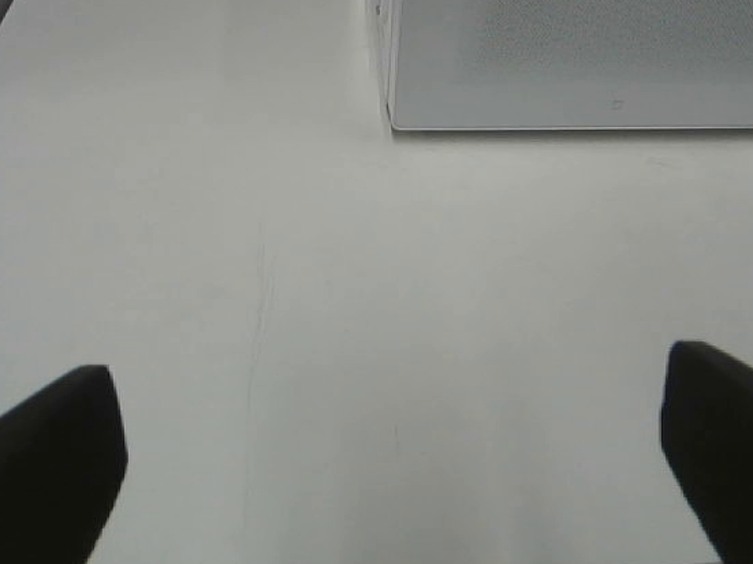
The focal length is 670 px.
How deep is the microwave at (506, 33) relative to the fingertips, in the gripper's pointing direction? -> 0.394 m
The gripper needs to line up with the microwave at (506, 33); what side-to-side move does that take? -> right by 0.083 m
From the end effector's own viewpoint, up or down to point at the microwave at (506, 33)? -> up
